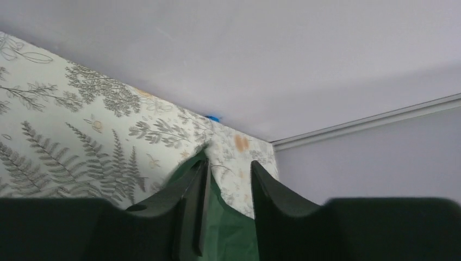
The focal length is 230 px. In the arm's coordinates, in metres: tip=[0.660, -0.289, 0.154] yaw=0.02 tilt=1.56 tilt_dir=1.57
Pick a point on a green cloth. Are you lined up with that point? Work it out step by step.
Green cloth: at (231, 243)
Going straight down, the gripper lands at: (100, 199)
Gap right in the picture ≈ 0.227 m
Gap up in the picture ≈ 0.013 m (as if seen from straight overhead; perspective puts the point's pixel below the landing spot)
Picture right, in the arm's axes = (cos(yaw), sin(yaw)) = (cos(0.02), sin(0.02)) = (1.000, 0.020)
Picture up, in the arm's axes = (-sin(yaw), cos(yaw)) = (-0.020, 1.000)
Move = gap right * picture right + gap up * picture up = 0.227 * (1.000, 0.020) + 0.013 * (-0.020, 1.000) = (0.227, 0.018) m
New position = tip + move = (0.660, -0.289) + (0.227, 0.018) = (0.887, -0.271) m
Distance to move = sqrt(0.227^2 + 0.018^2) = 0.228 m
Lined up (within 0.02 m)? 0.228 >= 0.02, so no
